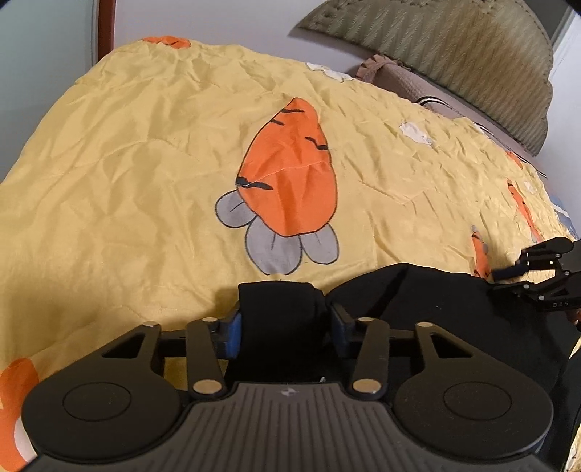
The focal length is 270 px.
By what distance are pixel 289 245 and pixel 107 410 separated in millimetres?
158

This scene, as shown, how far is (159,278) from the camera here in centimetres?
14.6

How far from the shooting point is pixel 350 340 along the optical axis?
10.2cm

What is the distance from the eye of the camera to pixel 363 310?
0.547 feet

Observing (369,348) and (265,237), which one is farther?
(265,237)

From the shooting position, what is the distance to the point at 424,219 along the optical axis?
0.27m

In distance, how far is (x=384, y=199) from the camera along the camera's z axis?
0.846ft

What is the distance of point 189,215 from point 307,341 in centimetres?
11.0

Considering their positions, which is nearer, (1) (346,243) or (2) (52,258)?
(2) (52,258)

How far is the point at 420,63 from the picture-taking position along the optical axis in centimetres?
91.7

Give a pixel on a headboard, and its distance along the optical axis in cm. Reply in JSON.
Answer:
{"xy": [453, 47], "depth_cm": 81.9}

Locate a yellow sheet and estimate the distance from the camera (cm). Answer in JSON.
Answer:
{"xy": [127, 181], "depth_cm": 17.0}

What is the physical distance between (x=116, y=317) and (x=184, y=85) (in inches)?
10.24

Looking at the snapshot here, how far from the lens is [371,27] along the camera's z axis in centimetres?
78.3

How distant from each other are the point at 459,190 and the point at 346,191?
8.88 inches

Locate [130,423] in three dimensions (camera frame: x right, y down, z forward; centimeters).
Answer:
(-3.4, 3.9, 4.2)

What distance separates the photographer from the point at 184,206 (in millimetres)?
177

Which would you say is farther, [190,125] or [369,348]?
[190,125]

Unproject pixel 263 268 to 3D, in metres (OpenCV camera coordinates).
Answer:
(-0.015, 0.015, 0.175)
